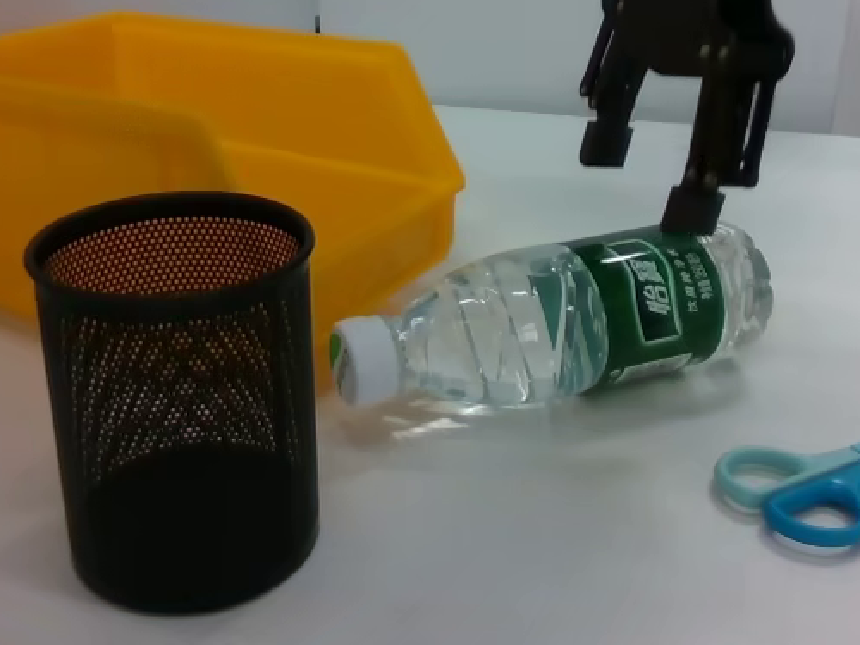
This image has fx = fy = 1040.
Estimate the physical length of the bottle at column 534, row 325 from the picture.
180 millimeters
What gripper opening do I need for the bottle at column 534, row 325?
58 millimeters
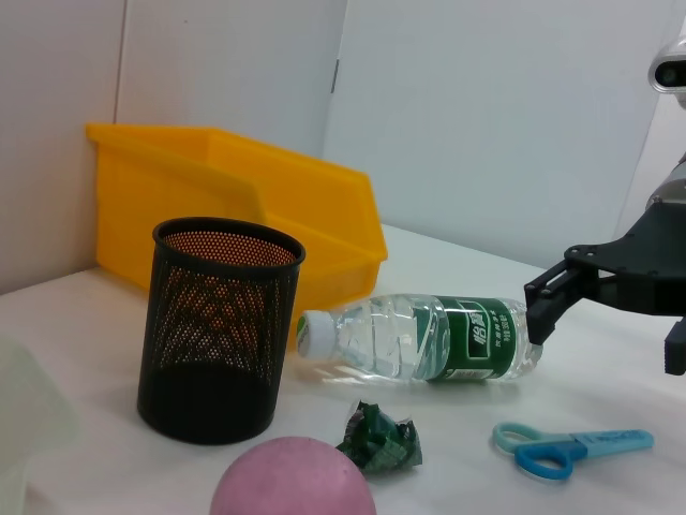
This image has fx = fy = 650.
Estimate the physical length of the pen holder from the picture.
131 millimeters
What gripper opening do I need for the pen holder?
77 millimeters
